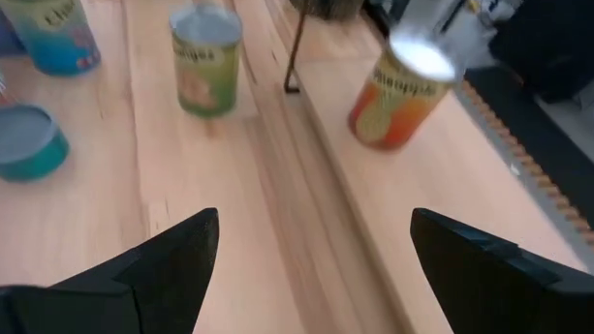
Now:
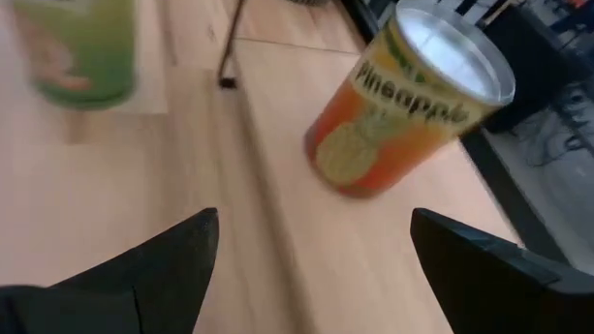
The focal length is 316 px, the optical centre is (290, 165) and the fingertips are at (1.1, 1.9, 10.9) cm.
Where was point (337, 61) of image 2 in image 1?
[362, 65]
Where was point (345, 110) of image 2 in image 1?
[369, 96]
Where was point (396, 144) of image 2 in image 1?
[400, 111]
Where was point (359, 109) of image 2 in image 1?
[376, 94]
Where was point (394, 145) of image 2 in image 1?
[399, 111]
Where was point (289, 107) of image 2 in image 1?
[335, 99]
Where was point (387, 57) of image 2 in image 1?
[386, 64]
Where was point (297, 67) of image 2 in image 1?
[337, 73]
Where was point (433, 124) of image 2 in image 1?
[418, 96]
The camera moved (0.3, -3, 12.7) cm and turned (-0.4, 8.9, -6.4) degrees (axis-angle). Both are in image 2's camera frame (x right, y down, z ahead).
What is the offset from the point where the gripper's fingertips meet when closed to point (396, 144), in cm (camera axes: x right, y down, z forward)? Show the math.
In image 1: (400, 111)
Lens distortion: small
Corrected for the turn = (400, 111) rotated by (0.4, -8.9, 6.4) degrees = (353, 120)
Shift in x = 353 - 396 = -43 px
Pixels from centre = 353 - 290 = 63 px
Depth = (focal length × move right - pixels from centre × move ahead) / shift = (316 × 0.3 - 63 × 12.7) / (-43) = (94.8 - 800.1) / (-43) = -705.3 / (-43) = 16.4 cm
Right of the camera = (x - centre x) × depth / focal length = (396 - 290) × 16.4 / 316 = 5.5 cm
Down from the camera = (y - centre y) × depth / focal length = (144 - 165) × 16.4 / 316 = -1.1 cm
From the fingertips = (right, down, depth) - fingertips = (5.5, -1.1, 16.4) - (1.1, 1.9, 10.9) = (4.4, -3.0, 5.5) cm
Between the fingers? no
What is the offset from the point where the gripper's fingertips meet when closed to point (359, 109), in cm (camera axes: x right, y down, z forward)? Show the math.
In image 1: (376, 94)
Lens distortion: small
Corrected for the turn = (376, 94) rotated by (0.4, -8.9, 6.4) degrees = (332, 101)
Shift in x = 332 - 359 = -27 px
Pixels from centre = 332 - 290 = 42 px
Depth = (focal length × move right - pixels from centre × move ahead) / shift = (316 × 0.3 - 42 × 12.7) / (-27) = (94.8 - 533.4) / (-27) = -438.6 / (-27) = 16.2 cm
Right of the camera = (x - centre x) × depth / focal length = (359 - 290) × 16.2 / 316 = 3.5 cm
Down from the camera = (y - centre y) × depth / focal length = (109 - 165) × 16.2 / 316 = -2.9 cm
From the fingertips = (right, down, depth) - fingertips = (3.5, -2.9, 16.2) - (1.1, 1.9, 10.9) = (2.4, -4.8, 5.3) cm
Between the fingers? no
